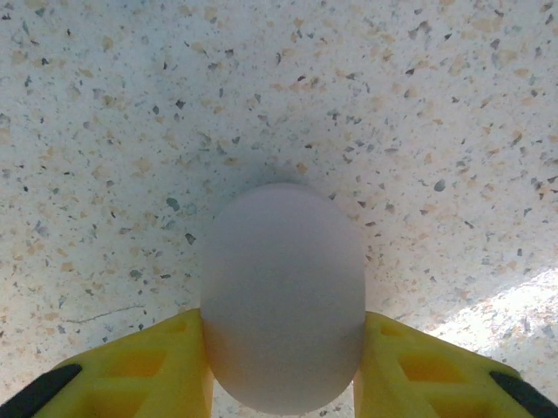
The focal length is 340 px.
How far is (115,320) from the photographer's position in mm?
112

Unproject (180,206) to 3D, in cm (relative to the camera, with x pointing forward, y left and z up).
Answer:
(10.4, 3.0, 0.1)

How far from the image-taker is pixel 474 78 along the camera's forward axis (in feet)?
0.305

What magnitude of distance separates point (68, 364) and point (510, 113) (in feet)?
0.401

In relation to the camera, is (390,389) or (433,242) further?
(433,242)

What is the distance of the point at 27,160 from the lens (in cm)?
10.5

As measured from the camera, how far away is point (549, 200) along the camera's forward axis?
97mm

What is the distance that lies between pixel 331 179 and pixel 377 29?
43mm

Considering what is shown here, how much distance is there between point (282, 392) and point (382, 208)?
0.186ft

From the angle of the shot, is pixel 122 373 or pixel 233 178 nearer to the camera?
pixel 122 373

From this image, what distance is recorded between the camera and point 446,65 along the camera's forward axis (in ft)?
0.305

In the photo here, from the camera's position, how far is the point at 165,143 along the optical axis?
0.101 meters

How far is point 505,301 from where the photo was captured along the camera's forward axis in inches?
4.04

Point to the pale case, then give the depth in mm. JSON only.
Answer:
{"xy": [281, 279], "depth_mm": 78}

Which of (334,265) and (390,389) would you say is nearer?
(390,389)

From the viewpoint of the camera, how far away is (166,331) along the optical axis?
77 millimetres

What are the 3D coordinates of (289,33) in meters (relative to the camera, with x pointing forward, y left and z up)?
(0.094, -0.003, 0.049)

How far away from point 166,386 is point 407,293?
0.246ft
